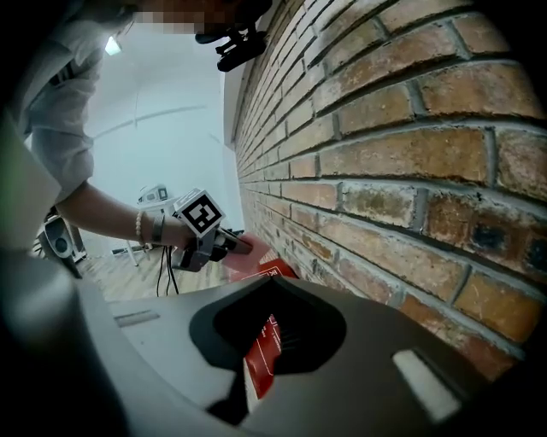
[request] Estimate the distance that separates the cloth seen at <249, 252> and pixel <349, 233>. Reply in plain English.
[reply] approx 237 millimetres
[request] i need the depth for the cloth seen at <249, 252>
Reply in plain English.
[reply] It's about 323 millimetres away.
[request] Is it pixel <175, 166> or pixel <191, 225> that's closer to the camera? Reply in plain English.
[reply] Pixel <191, 225> is closer to the camera.
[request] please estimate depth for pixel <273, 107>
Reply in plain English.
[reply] Roughly 358 millimetres from the viewpoint.
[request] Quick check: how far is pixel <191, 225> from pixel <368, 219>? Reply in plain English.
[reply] It's about 283 millimetres.
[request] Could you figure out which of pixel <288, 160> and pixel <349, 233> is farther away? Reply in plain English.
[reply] I think pixel <288, 160>.
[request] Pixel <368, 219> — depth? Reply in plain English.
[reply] It's 154 millimetres away.
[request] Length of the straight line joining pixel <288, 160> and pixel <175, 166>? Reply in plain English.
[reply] Roughly 2065 millimetres in a straight line.
